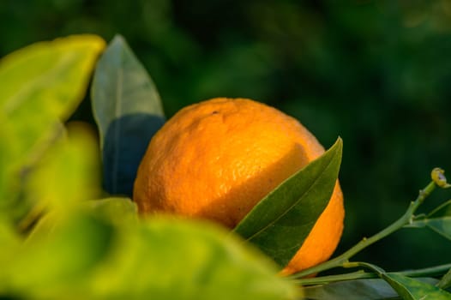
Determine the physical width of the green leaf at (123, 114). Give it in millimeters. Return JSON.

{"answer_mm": 27}

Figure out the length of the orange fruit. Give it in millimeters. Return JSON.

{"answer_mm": 66}

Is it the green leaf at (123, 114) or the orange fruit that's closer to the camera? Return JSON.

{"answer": "orange fruit"}

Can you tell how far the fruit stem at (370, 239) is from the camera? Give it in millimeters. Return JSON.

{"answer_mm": 389}

